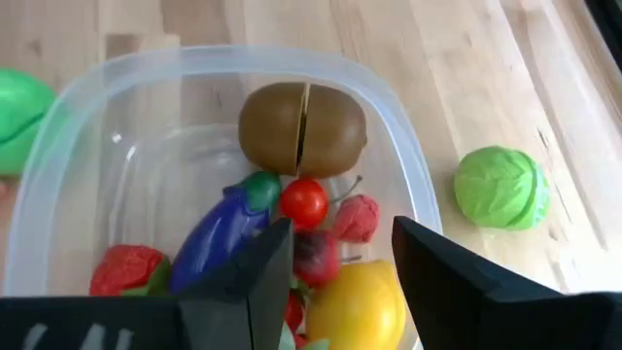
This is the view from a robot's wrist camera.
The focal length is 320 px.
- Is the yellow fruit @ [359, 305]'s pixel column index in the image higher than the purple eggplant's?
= yes
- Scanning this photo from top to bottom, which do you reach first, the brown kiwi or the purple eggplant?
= the brown kiwi
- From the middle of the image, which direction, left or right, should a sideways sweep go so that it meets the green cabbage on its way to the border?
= right
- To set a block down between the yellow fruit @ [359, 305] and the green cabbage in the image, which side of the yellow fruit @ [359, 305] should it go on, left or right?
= right
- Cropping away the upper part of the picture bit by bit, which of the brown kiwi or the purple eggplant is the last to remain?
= the purple eggplant
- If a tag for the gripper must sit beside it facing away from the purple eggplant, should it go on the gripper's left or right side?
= right
